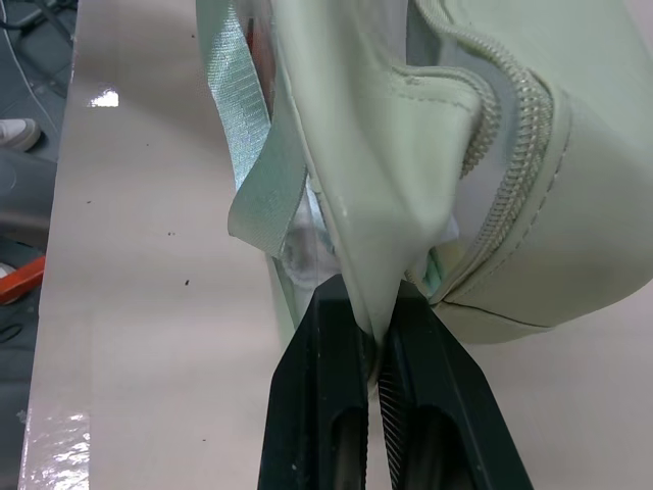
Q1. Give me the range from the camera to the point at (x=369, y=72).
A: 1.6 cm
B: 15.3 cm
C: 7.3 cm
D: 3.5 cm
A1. C: 7.3 cm

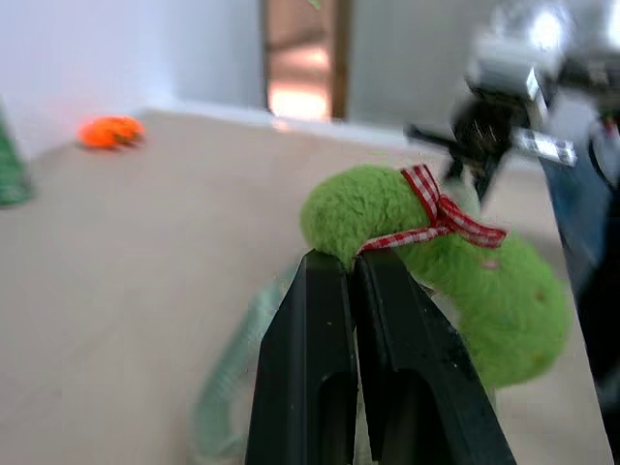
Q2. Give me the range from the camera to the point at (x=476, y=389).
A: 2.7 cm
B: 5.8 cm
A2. B: 5.8 cm

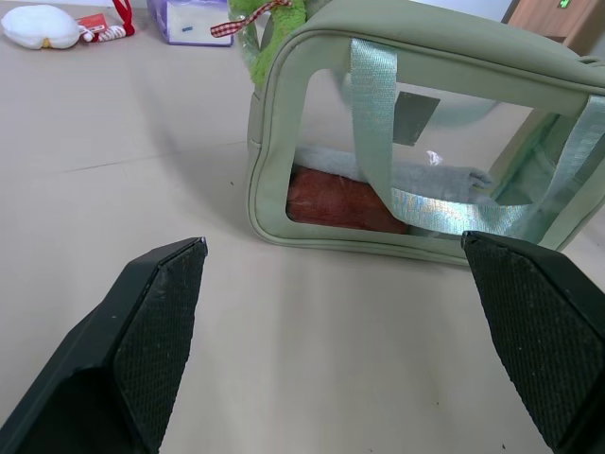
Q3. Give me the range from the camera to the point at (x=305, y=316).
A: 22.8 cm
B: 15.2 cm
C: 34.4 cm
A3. A: 22.8 cm

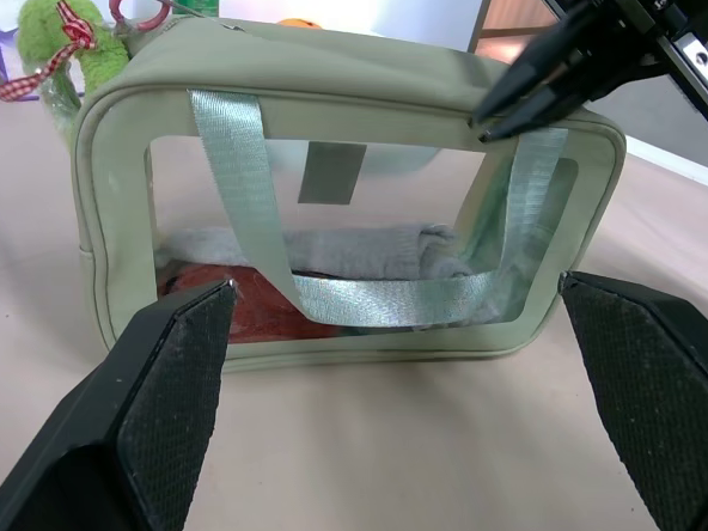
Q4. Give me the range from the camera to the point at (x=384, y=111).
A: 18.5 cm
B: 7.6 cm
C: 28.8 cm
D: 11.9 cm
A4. A: 18.5 cm

